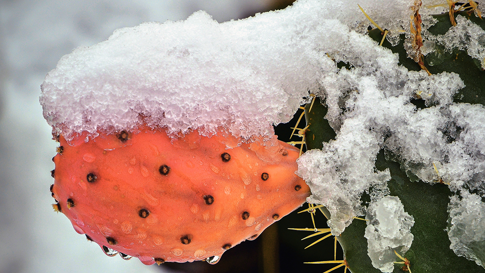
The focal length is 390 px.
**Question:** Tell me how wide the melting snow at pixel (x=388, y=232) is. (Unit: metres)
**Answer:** Around 0.013 metres, I'd say.

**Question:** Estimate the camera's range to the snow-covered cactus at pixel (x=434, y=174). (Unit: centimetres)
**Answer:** I'd say 10.4 centimetres.

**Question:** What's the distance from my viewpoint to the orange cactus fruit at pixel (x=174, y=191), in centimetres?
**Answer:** It's 9.7 centimetres away.

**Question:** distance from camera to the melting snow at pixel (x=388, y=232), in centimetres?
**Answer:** About 10.5 centimetres from the camera.

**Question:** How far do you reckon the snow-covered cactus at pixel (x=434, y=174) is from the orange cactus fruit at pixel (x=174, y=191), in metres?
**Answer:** They're about 0.067 metres apart.

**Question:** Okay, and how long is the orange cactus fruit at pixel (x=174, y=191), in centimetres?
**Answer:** Probably 6.5 centimetres.

